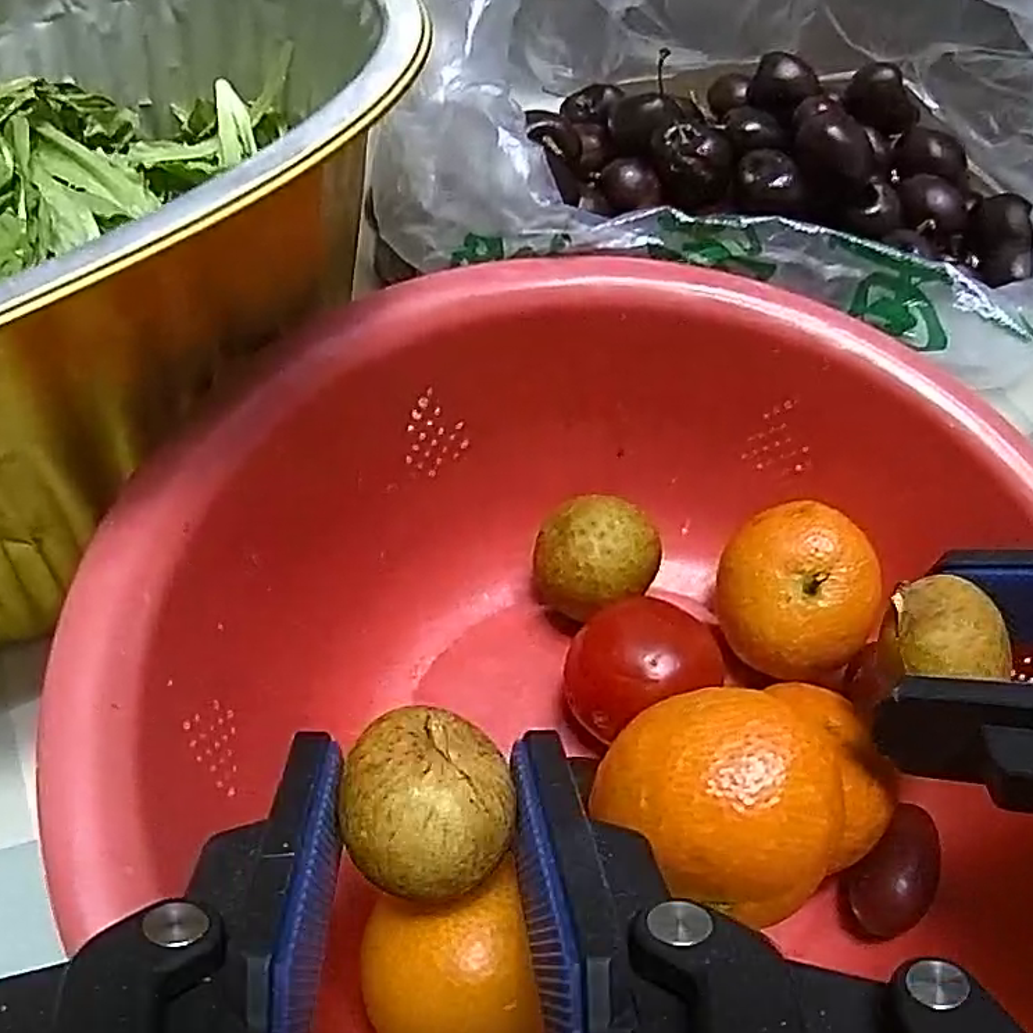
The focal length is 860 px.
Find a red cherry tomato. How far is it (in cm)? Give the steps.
Position in the image: (639, 651)
Endpoints: (565, 696), (705, 625)
Span in the image = √((705 - 565)² + (696 - 625)²) = 157 px
Actual span ≈ 3.0 cm
Distance = focal length × actual span / span in the image = 860 × 3.0 / 157 = 16.4 cm
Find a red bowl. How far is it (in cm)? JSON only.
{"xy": [322, 558], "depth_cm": 16.5}
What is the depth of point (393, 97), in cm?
13.5
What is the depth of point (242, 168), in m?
0.12
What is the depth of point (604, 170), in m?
0.28
